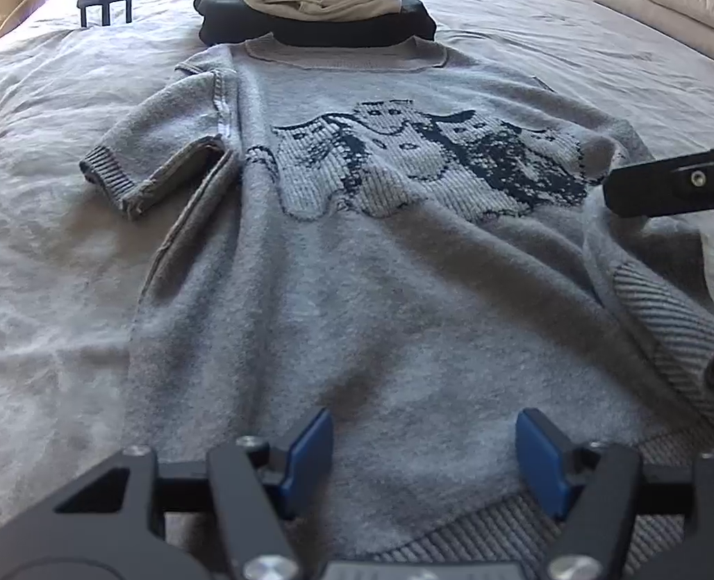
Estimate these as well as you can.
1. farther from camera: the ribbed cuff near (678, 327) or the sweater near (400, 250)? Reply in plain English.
That would be the sweater.
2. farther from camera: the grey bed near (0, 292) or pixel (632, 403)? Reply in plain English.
That would be the grey bed near (0, 292).
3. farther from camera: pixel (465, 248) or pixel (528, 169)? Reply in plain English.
That would be pixel (528, 169).
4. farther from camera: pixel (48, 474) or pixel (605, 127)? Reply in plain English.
That would be pixel (605, 127).
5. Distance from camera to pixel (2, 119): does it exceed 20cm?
Yes
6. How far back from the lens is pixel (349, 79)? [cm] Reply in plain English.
Close to 43.3cm.
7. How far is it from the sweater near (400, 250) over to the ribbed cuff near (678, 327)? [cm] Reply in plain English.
Best guess: 13.2cm.
